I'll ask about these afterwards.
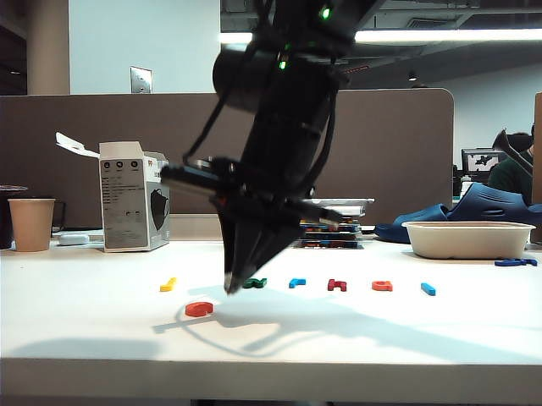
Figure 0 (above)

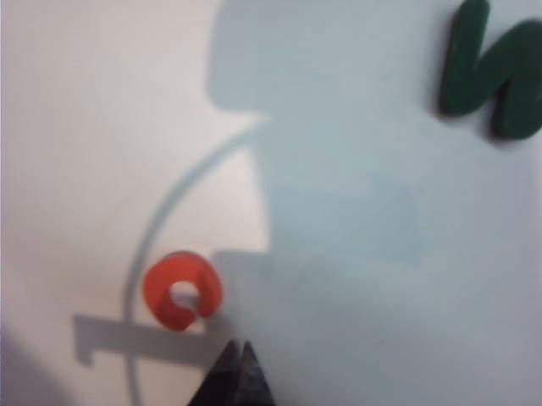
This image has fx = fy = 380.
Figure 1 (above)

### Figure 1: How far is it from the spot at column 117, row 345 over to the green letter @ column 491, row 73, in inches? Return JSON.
{"answer_in": 5.3}

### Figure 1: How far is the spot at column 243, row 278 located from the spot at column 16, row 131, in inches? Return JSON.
{"answer_in": 3.4}

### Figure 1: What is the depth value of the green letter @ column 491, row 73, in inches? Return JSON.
{"answer_in": 3.3}

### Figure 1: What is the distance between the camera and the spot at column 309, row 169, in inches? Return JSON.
{"answer_in": 4.1}

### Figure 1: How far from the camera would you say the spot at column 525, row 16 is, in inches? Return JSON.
{"answer_in": 3.3}

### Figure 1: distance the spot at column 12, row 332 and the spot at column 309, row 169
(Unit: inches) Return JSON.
{"answer_in": 4.9}

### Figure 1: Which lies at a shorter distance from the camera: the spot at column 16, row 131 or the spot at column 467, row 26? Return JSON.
{"answer": "spot at column 467, row 26"}

